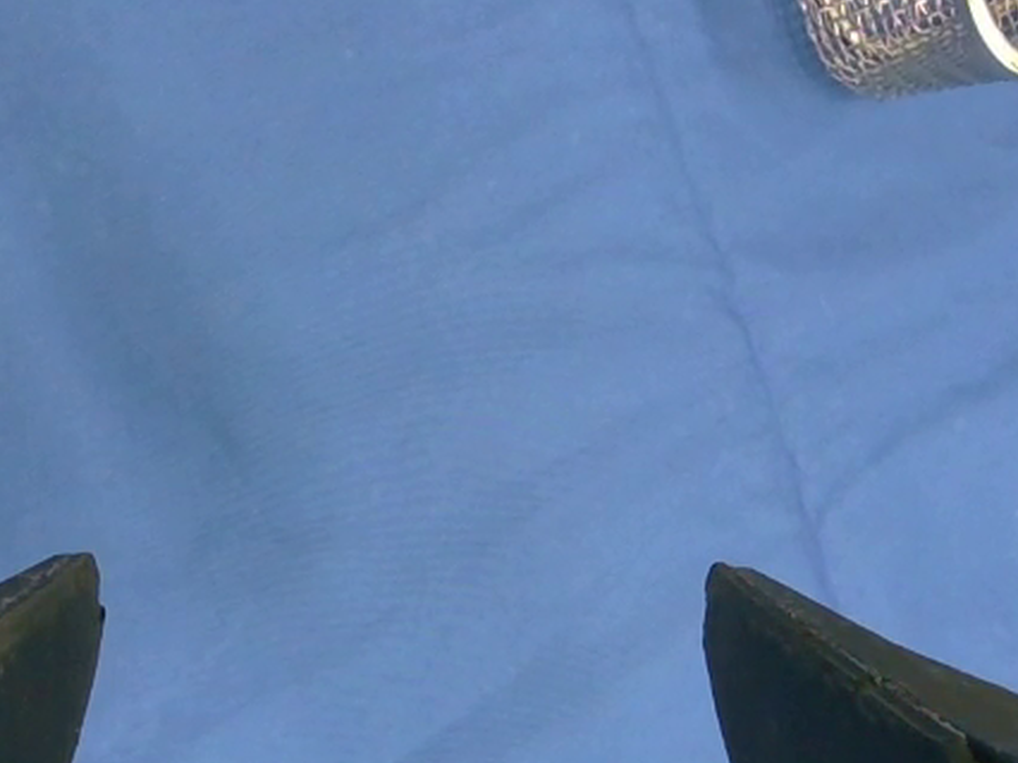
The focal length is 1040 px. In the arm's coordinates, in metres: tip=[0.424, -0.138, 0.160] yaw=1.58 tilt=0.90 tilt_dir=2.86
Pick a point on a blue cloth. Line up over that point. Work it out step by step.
Blue cloth: at (299, 240)
Spot straight below the gripper: (233, 510)
Offset right in the image ≈ 0.018 m
Offset up in the image ≈ 0.073 m
Image right, in the arm's axes = (cos(yaw), sin(yaw)) = (cos(1.58), sin(1.58)) = (-0.009, 1.000)
Image up, in the arm's axes = (-sin(yaw), cos(yaw)) = (-1.000, -0.009)
Move = offset right × image right + offset up × image up = 0.018 × (-0.009, 1.000) + 0.073 × (-1.000, -0.009) = (-0.073, 0.017) m
Goal = tip + move = (0.424, -0.138) + (-0.073, 0.017) = (0.351, -0.121) m
Distance to move = √((-0.073)² + 0.017²) = 0.075 m
Lined up before moving (within 0.02 m)? 0.075 ≥ 0.02, so no
